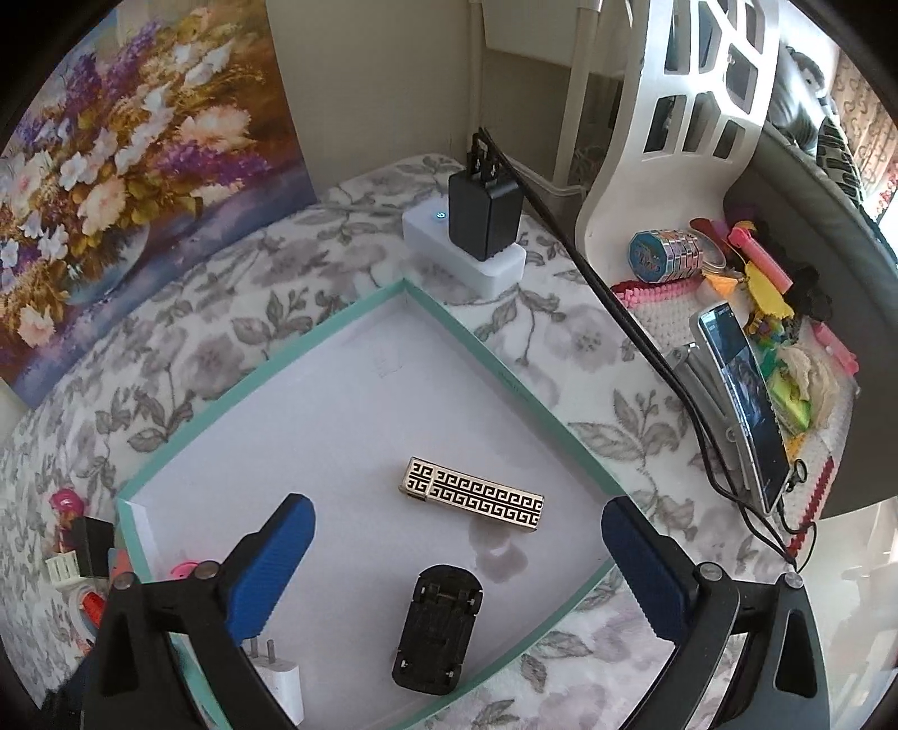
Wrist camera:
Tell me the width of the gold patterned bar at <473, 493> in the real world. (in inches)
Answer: Approximately 0.8 in.
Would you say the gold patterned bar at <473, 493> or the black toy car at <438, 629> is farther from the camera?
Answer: The gold patterned bar.
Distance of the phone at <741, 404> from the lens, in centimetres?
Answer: Approximately 18.2 cm.
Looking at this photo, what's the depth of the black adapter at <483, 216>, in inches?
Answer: Approximately 8.4 in.
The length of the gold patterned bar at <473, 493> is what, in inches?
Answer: Approximately 3.2 in.
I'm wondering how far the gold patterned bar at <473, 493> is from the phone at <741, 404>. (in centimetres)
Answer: Approximately 19.9 cm.
